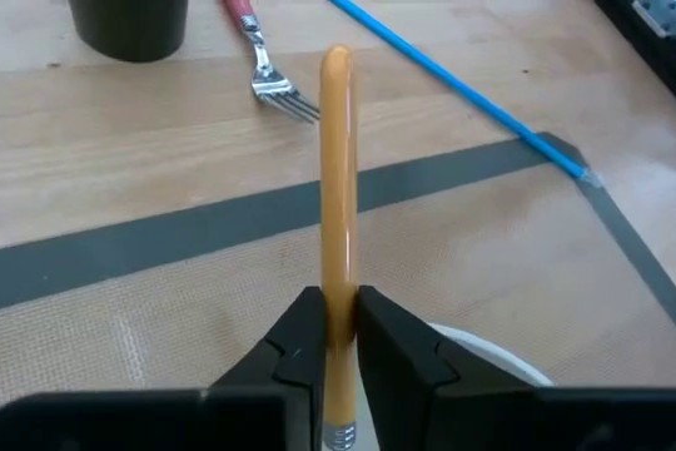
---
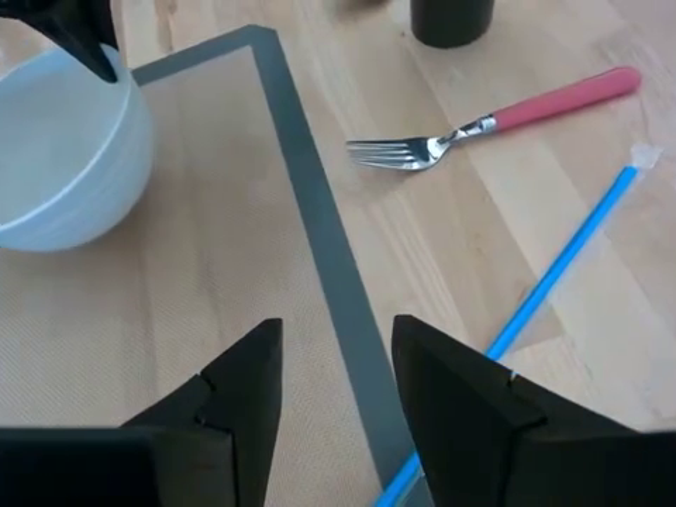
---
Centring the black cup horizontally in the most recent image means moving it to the left.
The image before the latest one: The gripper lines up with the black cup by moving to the left.
